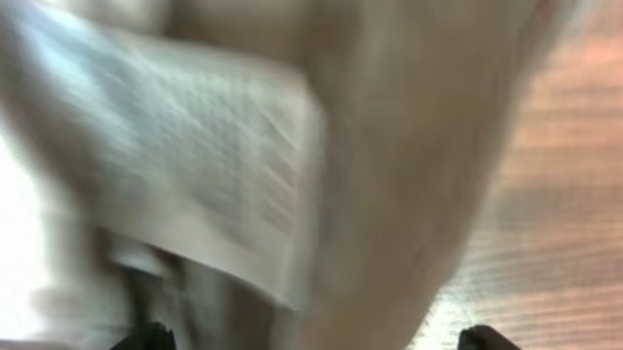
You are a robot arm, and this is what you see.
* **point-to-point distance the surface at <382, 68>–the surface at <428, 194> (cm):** 3.9
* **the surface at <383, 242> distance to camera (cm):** 15.8
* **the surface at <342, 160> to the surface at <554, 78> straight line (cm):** 5.9
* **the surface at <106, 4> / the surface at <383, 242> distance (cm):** 10.1
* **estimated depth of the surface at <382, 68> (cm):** 13.8
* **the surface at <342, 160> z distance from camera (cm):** 14.9
